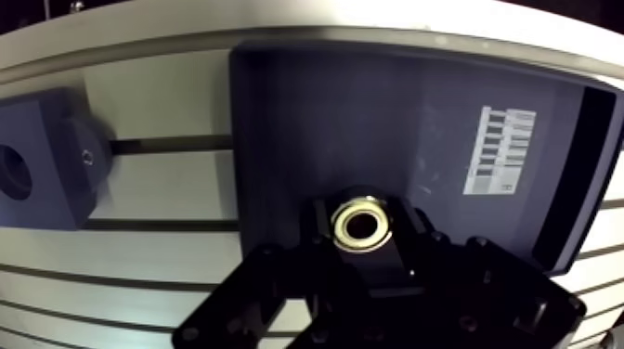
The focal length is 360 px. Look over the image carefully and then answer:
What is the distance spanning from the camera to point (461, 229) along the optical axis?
0.191 metres

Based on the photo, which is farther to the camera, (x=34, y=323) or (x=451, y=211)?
(x=34, y=323)

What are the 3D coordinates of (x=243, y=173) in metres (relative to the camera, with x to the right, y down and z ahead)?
(-0.023, -0.002, 0.147)

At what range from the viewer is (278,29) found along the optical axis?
5.81 inches

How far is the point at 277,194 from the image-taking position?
0.177 meters

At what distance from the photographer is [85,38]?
142 millimetres

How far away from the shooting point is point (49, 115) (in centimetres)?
13.9

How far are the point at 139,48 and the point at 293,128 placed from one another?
0.280 ft

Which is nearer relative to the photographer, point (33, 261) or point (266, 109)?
point (266, 109)

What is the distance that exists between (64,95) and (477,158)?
217 mm

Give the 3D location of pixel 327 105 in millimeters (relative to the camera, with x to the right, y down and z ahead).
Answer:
(13, -33, 157)

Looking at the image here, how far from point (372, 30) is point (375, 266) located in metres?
0.127

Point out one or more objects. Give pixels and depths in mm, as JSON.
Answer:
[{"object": "white printed label", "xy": [498, 149], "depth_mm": 167}, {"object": "bearing", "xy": [362, 225], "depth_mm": 178}]

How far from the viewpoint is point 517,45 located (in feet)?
0.487

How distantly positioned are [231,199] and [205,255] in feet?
0.148

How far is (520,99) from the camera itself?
0.154 m

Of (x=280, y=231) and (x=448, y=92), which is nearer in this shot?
(x=448, y=92)

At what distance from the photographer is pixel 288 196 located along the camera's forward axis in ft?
0.584
